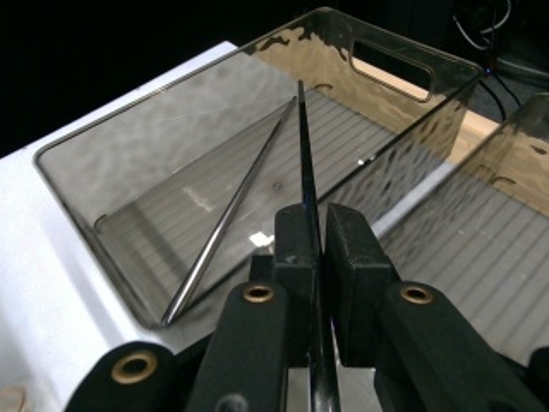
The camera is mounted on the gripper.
> what is distance between the surface at column 48, row 339 and the surface at column 60, row 232
A rough figure will do.
Around 85 mm.
> what is distance between the surface at column 467, row 205 and the surface at column 55, row 232
A rough figure will do.
Around 312 mm.
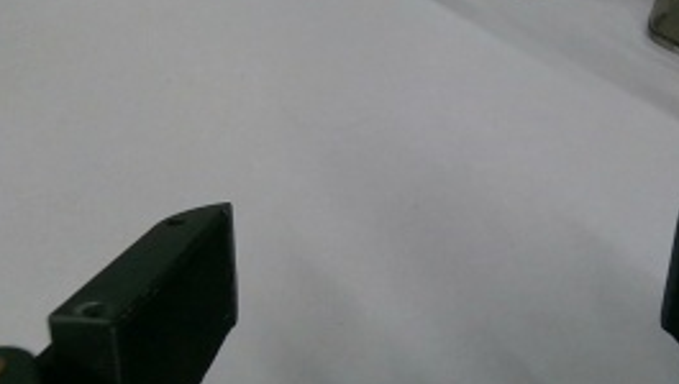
> what is distance between the surface at column 78, row 67 and the surface at column 134, row 208
A rough figure will do.
Around 78 mm.
> what is distance between the surface at column 634, row 172 and the surface at column 439, row 188
A rough figure will do.
Around 56 mm.
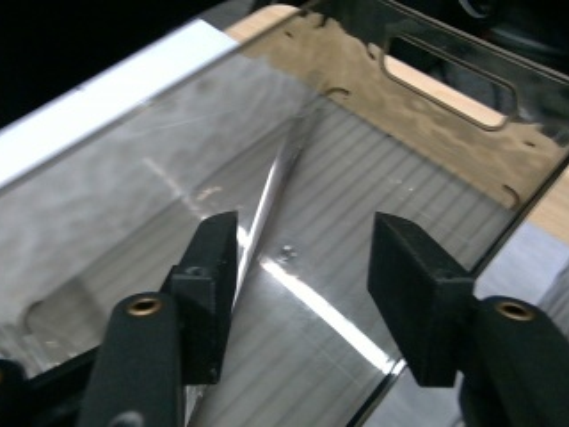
> what is distance between the surface at column 363, row 157 and the surface at column 361, row 257
A rough figure will do.
Around 72 mm.
> what is distance between the surface at column 502, row 182 and the surface at column 351, row 305
A rough figure will do.
Around 118 mm.
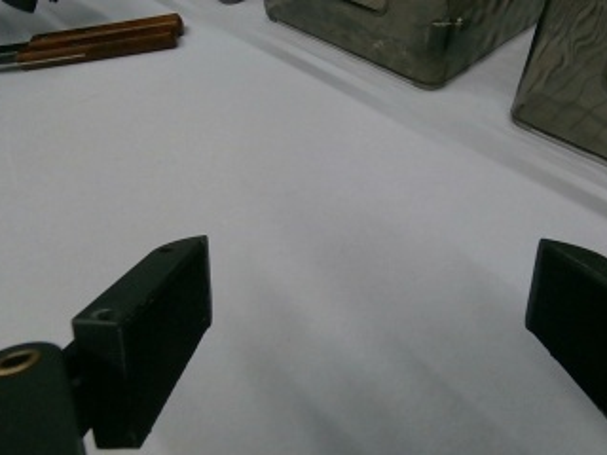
> what is distance between the surface at column 334, row 361 and the surface at column 84, row 179
A rough figure will do.
Around 147 mm.
> what is distance between the surface at column 219, row 198 and the surface at column 50, row 126
A rough figure will do.
Around 120 mm.
